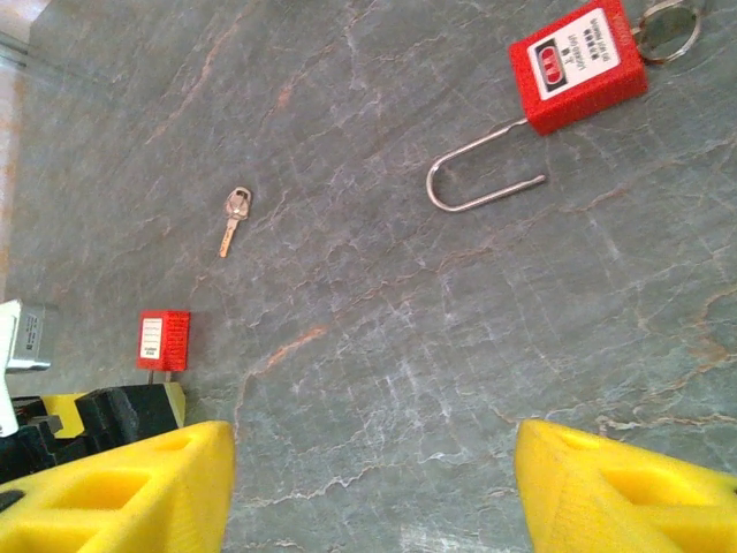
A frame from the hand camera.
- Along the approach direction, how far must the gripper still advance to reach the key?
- Approx. 9.8in
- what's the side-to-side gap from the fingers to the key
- 3.9in to the left
